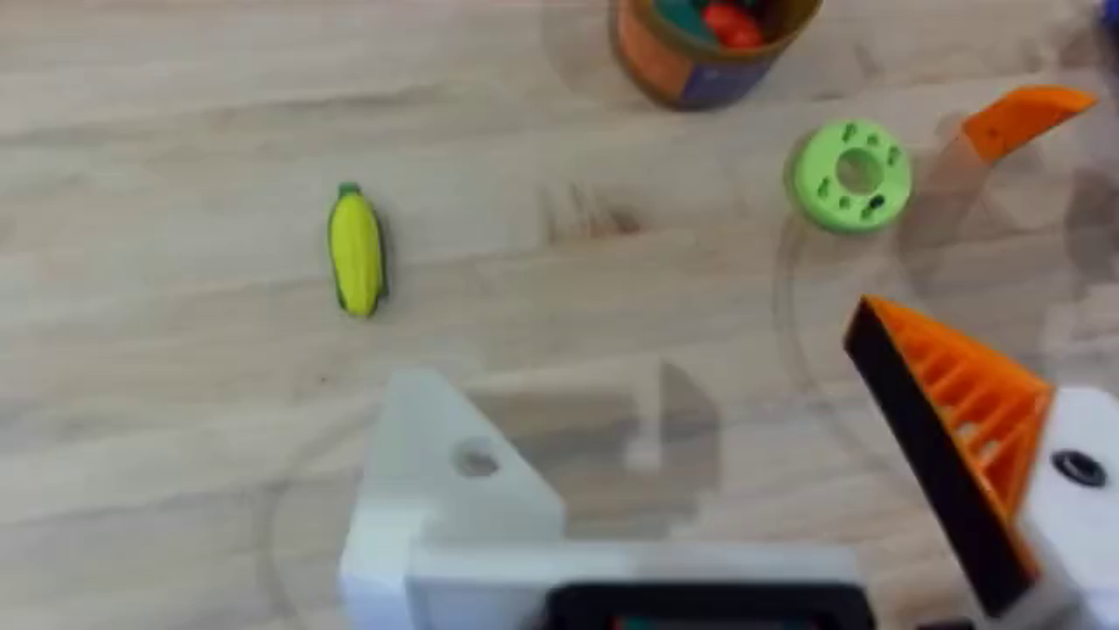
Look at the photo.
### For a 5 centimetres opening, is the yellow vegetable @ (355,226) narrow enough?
yes

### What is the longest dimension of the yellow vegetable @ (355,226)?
9.7 centimetres

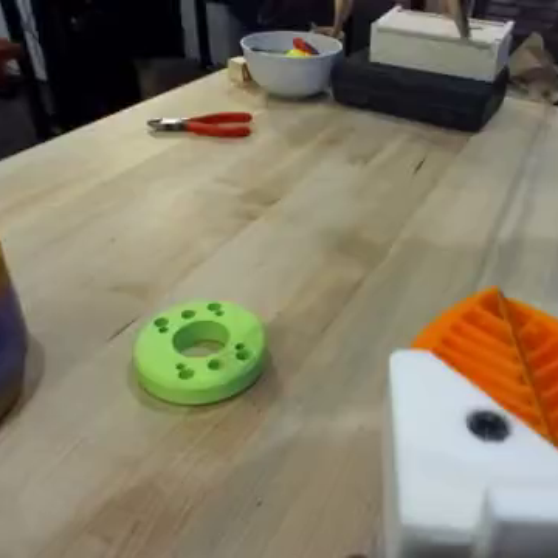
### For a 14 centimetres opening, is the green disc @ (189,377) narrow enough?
yes

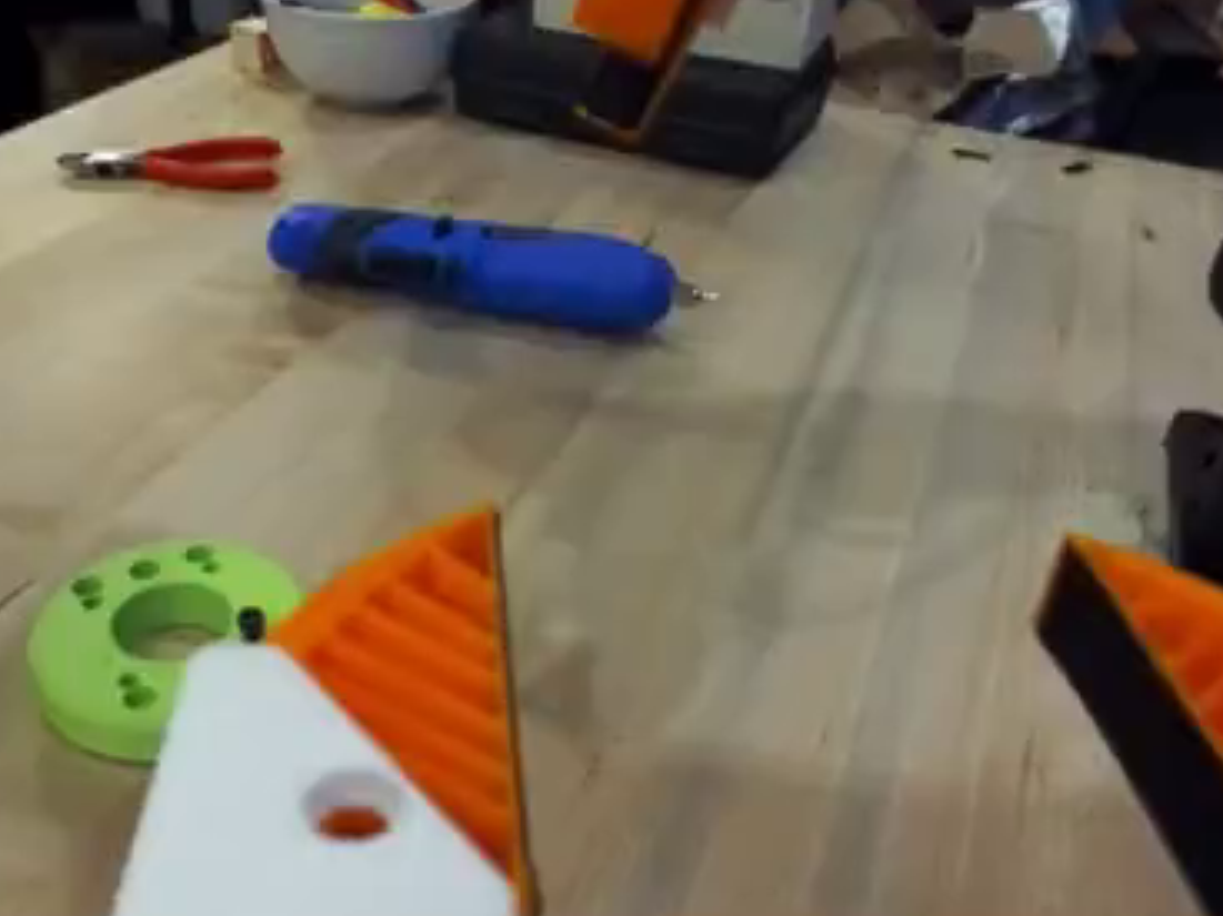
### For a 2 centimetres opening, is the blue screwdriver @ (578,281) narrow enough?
no

